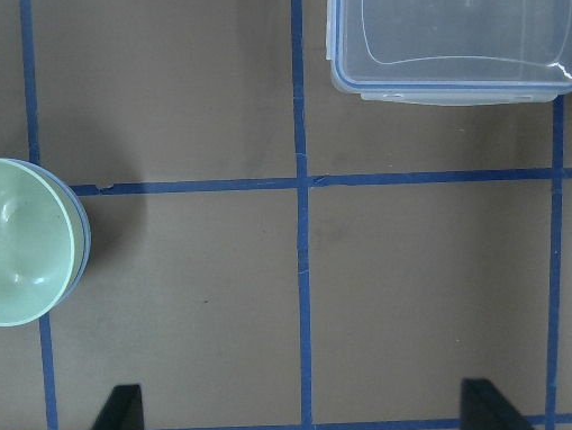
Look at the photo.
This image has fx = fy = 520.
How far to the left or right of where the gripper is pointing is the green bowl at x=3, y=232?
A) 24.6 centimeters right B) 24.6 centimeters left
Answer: B)
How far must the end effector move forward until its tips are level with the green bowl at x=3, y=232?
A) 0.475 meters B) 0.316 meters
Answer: B)
